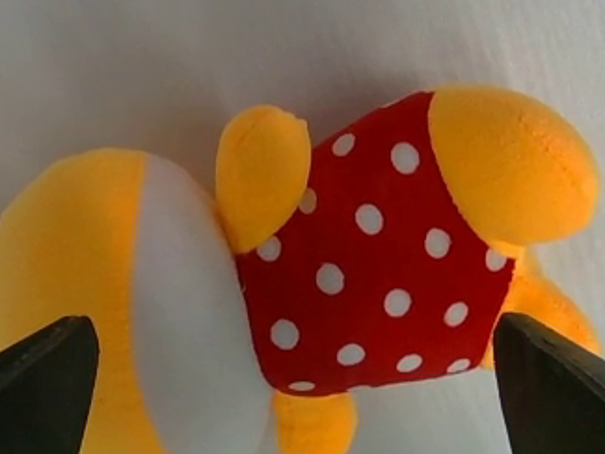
Of the point at (110, 255) and the point at (250, 421), the one with the larger depth is the point at (250, 421).
In camera coordinates, the point at (246, 229) has a depth of 19.6cm.
The point at (298, 354) appears at a camera distance of 19.8cm.
The segment joining the point at (250, 421) and the point at (246, 229) has a length of 5.7cm.
The vector from the point at (149, 2) to the point at (177, 360) has a length of 12.4cm.
Between the point at (177, 360) and the point at (149, 2), the lens is nearest to the point at (177, 360).
The distance between the lens and the point at (451, 129) is 18.8cm.
